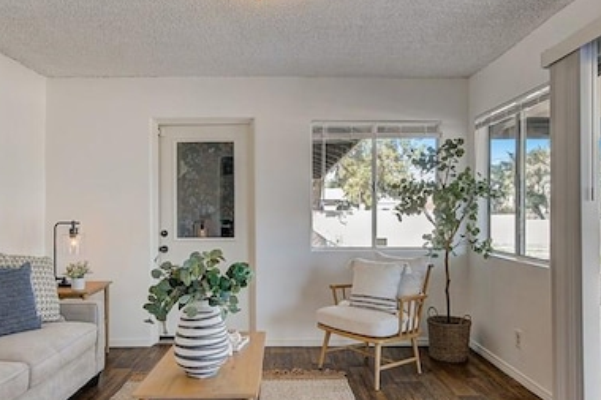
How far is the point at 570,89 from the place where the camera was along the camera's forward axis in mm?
2709

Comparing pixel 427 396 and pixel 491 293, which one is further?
pixel 491 293

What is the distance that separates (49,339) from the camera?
8.83 ft

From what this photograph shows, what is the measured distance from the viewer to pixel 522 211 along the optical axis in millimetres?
3597

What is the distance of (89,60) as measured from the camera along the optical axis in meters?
3.95

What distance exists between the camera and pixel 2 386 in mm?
2123

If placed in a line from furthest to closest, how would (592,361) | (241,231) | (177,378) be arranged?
1. (241,231)
2. (592,361)
3. (177,378)

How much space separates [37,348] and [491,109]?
3766 millimetres

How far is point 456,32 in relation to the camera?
132 inches

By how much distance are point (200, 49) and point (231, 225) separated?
1679mm

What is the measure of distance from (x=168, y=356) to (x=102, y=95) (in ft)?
9.57

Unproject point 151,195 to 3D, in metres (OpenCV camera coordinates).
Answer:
(-1.41, -0.03, 4.41)

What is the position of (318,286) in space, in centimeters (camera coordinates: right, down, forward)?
(17, 84, 439)

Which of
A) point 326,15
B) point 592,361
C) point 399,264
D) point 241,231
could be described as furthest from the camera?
point 241,231

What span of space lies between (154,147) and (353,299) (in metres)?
2.37

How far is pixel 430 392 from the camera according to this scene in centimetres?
317

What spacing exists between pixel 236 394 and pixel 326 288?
252cm

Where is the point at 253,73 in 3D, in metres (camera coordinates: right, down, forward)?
(-0.43, -1.14, 4.33)

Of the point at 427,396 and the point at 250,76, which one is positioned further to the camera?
the point at 250,76

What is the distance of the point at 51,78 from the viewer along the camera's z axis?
4416mm

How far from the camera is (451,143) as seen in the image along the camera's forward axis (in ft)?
13.1

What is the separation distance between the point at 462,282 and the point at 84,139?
3.82 metres

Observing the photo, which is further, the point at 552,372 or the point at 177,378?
the point at 552,372
